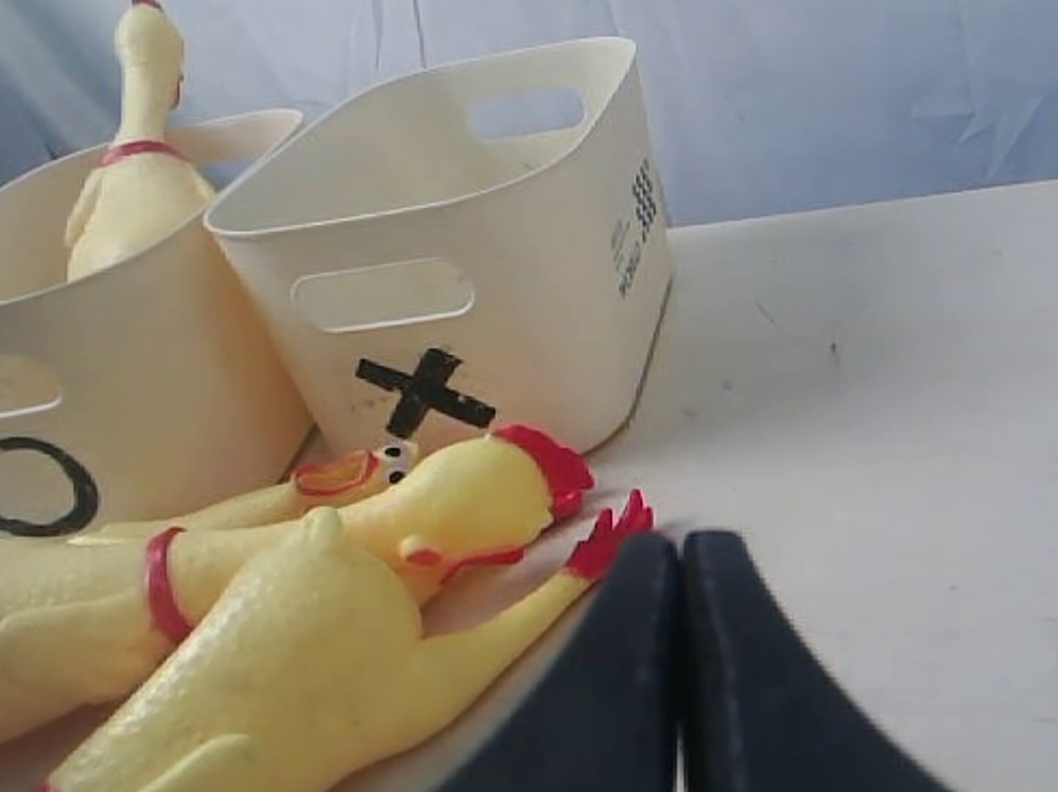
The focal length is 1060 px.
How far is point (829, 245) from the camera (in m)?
0.639
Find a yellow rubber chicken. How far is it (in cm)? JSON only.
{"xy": [310, 674], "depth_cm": 34.5}
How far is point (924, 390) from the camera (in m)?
0.488
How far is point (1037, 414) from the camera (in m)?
0.455
